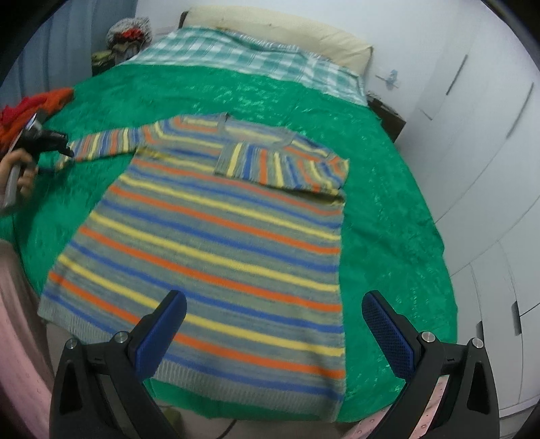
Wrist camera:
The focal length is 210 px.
### What's the distance to the striped sweater located at (216,236) from the camera position, in millimeters? Digits only.
256

### nearer the camera? the checked sheet located at (243,57) or the green bedspread located at (381,202)
green bedspread

### Distance, the checked sheet located at (243,57) to the green bedspread located at (381,202), in millimeters? Digits only.
1346

### Looking at this photo, what's the depth of the spot at (381,111), in millimeters? Digits only.
1291

